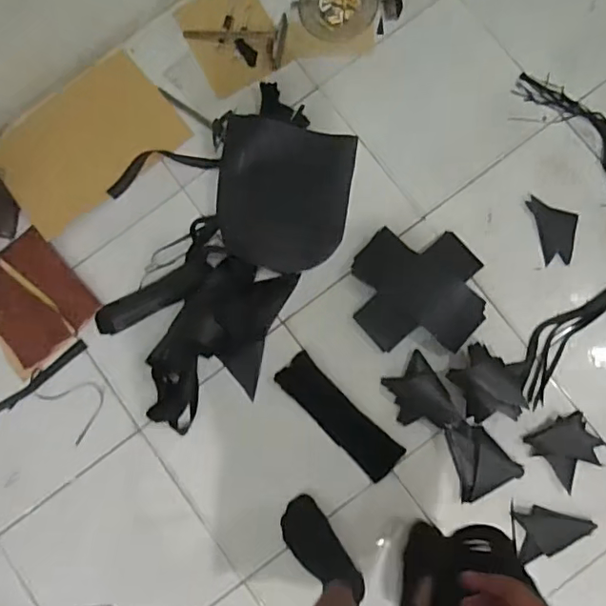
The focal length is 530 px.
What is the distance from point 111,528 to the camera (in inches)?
45.56

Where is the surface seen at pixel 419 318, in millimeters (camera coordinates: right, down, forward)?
(253, 35, 1153)

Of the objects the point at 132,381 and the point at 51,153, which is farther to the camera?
the point at 51,153

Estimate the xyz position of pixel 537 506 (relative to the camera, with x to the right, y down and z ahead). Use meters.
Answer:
(0.489, 0.424, 1.089)

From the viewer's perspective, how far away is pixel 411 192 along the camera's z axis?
120.5 centimetres

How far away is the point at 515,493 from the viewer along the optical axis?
109.3 cm

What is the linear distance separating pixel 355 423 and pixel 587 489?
49.9cm

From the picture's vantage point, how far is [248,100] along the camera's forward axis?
1237 millimetres

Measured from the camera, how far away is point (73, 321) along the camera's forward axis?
47.60 inches

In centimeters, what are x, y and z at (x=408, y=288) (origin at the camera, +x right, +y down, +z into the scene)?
(23.0, -3.1, 116.5)

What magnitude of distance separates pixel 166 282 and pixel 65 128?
1.659 ft

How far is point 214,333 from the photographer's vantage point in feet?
3.92

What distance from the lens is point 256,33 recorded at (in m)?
1.24

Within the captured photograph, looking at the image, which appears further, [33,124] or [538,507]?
[33,124]

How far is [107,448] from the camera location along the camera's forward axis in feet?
3.87

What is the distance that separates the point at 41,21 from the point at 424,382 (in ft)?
3.99

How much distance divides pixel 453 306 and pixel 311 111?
548 millimetres

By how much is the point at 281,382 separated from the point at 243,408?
101 mm

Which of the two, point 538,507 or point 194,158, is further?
point 194,158

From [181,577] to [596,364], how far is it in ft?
3.29

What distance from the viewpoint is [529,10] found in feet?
4.04
